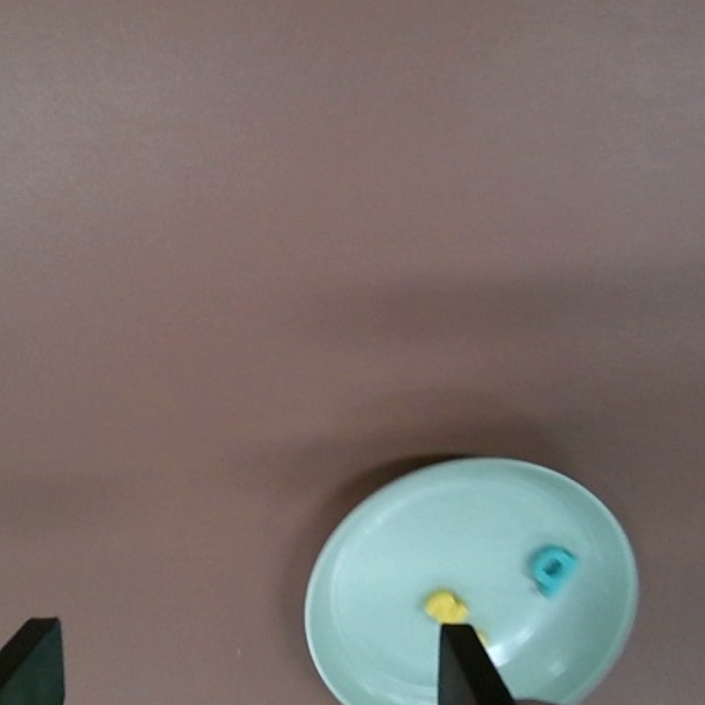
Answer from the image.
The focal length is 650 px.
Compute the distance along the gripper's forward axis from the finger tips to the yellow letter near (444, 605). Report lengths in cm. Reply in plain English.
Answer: The yellow letter near (444, 605) is 22.6 centimeters ahead.
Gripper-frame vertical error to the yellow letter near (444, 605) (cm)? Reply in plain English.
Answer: It's 9.4 centimeters down.
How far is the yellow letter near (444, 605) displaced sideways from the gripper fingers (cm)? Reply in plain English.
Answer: 10.3 centimeters right.
